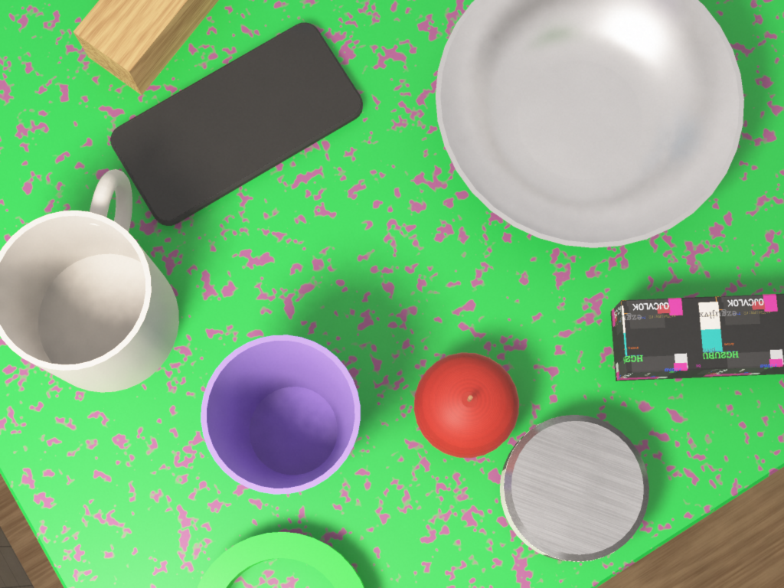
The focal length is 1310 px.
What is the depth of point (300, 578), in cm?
78.2
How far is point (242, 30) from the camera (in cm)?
85.0
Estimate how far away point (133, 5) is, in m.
0.808
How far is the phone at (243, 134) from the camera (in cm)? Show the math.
Real size: about 7.4 cm
Edges: (209, 75), (265, 171)
Size in pixels = sqrt((265 - 209)^2 + (171 - 75)^2) = 111 px
Distance = focal length * real size / size in pixels = 1310 * 7.4 / 111 = 87.3 cm
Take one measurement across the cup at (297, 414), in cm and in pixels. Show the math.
Real size: about 8.5 cm
Edges: (201, 414), (360, 414)
Size in pixels = 360 - 201 = 159 px
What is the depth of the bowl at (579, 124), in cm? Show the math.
Real size: about 18.4 cm
Edges: (439, 124), (742, 124)
Size in pixels = 742 - 439 = 303 px
Distance = focal length * real size / size in pixels = 1310 * 18.4 / 303 = 79.6 cm
